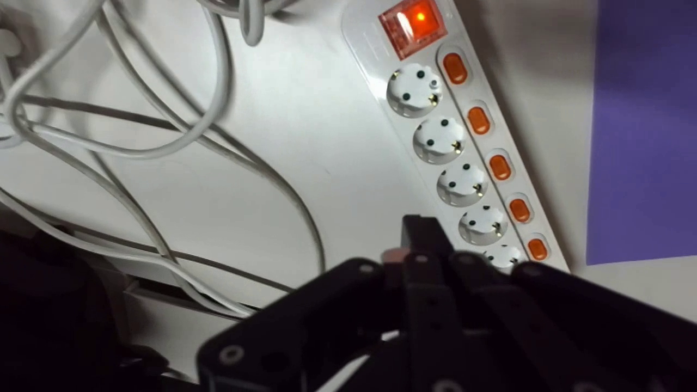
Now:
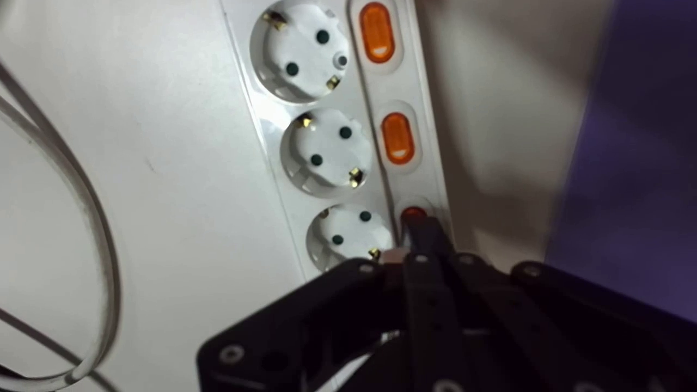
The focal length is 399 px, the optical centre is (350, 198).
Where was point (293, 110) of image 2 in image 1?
[415, 122]
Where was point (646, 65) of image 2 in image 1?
[629, 23]
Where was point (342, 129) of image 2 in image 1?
[442, 121]
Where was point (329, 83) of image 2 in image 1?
[430, 99]
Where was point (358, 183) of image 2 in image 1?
[460, 150]
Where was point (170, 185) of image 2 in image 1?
[341, 179]
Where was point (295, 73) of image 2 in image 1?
[408, 98]
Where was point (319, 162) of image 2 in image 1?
[432, 143]
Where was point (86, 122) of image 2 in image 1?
[286, 156]
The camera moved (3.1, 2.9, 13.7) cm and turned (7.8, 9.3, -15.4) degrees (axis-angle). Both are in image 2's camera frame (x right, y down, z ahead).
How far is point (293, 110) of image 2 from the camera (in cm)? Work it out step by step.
Same point in image 1: (415, 122)
Lens distortion: small
With the camera's turn undone = (415, 122) rotated by (-7.8, -9.3, 15.4) degrees = (360, 188)
Parallax in y = 188 − 110 = 78 px
Pixels from centre = 188 − 198 = -10 px
Depth = (focal length × move down − pixels from centre × move ahead) / parallax = (399 × 2.9 − (-10) × 13.7) / 78 = (1157.1 − (-137)) / 78 = 1294.1 / 78 = 16.6 cm
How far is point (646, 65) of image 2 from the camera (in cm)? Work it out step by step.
Same point in image 1: (629, 23)
Lens distortion: small
With the camera's turn undone = (629, 23) rotated by (-7.8, -9.3, 15.4) degrees = (559, 158)
Parallax in y = 158 − 65 = 93 px
Pixels from centre = 158 − 198 = -40 px
Depth = (focal length × move down − pixels from centre × move ahead) / parallax = (399 × 2.9 − (-40) × 13.7) / 93 = (1157.1 − (-548)) / 93 = 1705.1 / 93 = 18.3 cm
